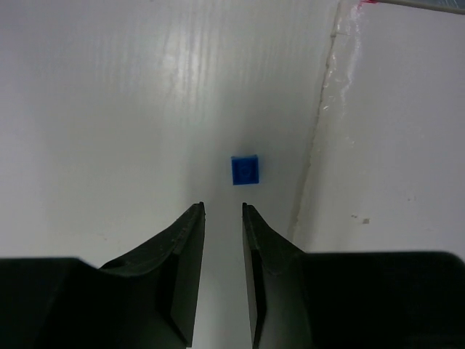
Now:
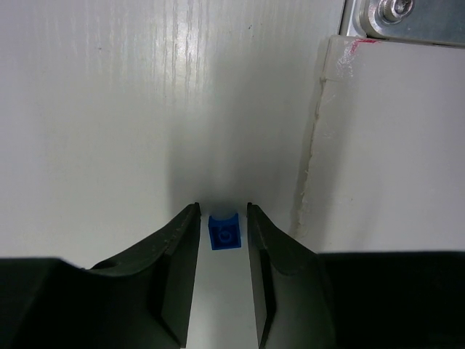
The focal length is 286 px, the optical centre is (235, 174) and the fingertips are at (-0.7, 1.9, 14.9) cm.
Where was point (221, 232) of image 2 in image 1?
[242, 167]
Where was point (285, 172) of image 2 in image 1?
[298, 117]
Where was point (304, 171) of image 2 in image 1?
[316, 115]
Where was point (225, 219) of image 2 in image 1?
[245, 157]
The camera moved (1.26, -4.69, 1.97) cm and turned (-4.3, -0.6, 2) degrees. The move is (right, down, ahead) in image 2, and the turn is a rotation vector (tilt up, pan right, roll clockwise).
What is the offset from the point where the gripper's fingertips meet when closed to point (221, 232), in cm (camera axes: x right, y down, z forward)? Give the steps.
Same point in image 1: (242, 167)
Lens distortion: small
Corrected for the turn = (242, 167) rotated by (4.3, 0.6, -2) degrees = (244, 145)
Shift in y = 145 - 232 = -87 px
Pixels from centre = 145 - 174 = -29 px
Depth = (focal length · move down - pixels from centre · move ahead) / shift = (286 · (-4.69) - (-29) · 1.97) / (-87) = (-1341.34 - (-57.13)) / (-87) = -1284.21 / (-87) = 14.8 cm
Right of the camera = (x - centre x) · depth / focal length = (221 - 235) · 14.8 / 286 = -0.7 cm
Down from the camera = (y - centre y) · depth / focal length = (232 - 174) · 14.8 / 286 = 3.0 cm
From the fingertips = (right, down, depth) - fingertips = (-0.7, 3.0, 14.8) - (-0.7, 1.9, 14.9) = (0.0, 1.1, -0.1) cm
If I closed now, would that point be between the fingertips? yes
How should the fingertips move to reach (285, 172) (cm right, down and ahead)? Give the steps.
Same point in image 1: (298, 117)
Lens distortion: small
Corrected for the turn = (298, 117) rotated by (4.3, 0.6, -2) degrees = (300, 92)
Shift in y = 92 - 172 = -80 px
Pixels from centre = 92 - 174 = -82 px
Depth = (focal length · move down - pixels from centre · move ahead) / shift = (286 · (-4.69) - (-82) · 1.97) / (-80) = (-1341.34 - (-161.54)) / (-80) = -1179.8 / (-80) = 14.7 cm
Right of the camera = (x - centre x) · depth / focal length = (285 - 235) · 14.7 / 286 = 2.6 cm
Down from the camera = (y - centre y) · depth / focal length = (172 - 174) · 14.7 / 286 = -0.1 cm
From the fingertips = (right, down, depth) - fingertips = (2.6, -0.1, 14.7) - (-0.7, 1.9, 14.9) = (3.3, -2.0, -0.2) cm
If I closed now, would that point be between the fingertips? maybe
